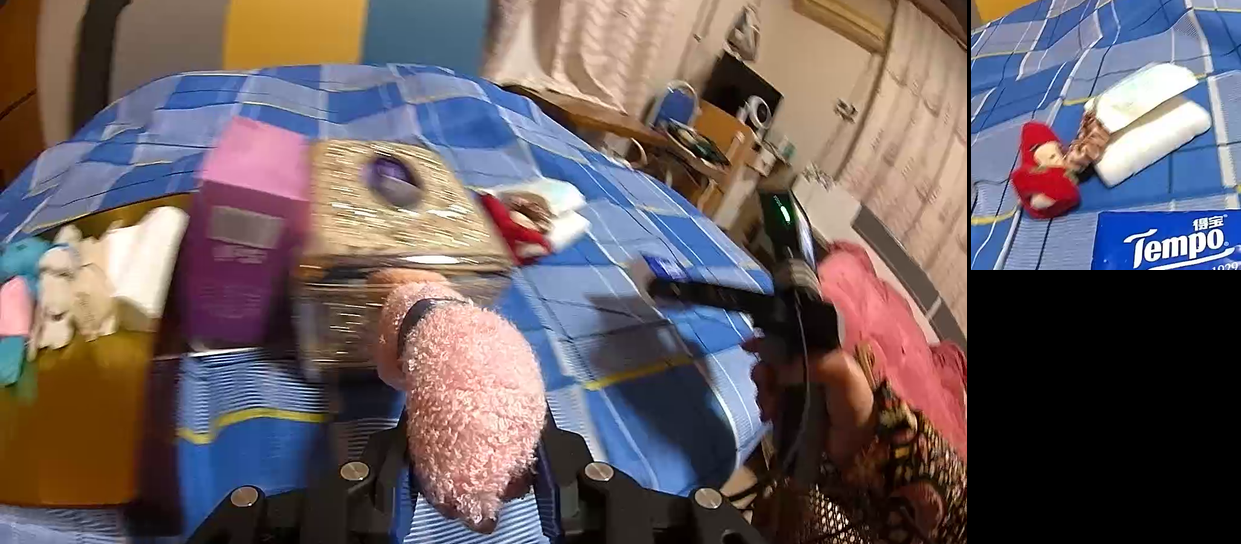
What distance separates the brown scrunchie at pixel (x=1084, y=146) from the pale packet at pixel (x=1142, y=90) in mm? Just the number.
63
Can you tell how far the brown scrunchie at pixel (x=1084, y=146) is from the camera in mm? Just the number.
241
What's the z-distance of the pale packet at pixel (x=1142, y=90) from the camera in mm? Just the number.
250
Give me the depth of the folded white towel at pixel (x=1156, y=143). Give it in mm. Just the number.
242
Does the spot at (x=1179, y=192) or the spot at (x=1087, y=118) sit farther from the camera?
spot at (x=1087, y=118)
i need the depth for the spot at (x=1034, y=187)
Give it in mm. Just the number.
225
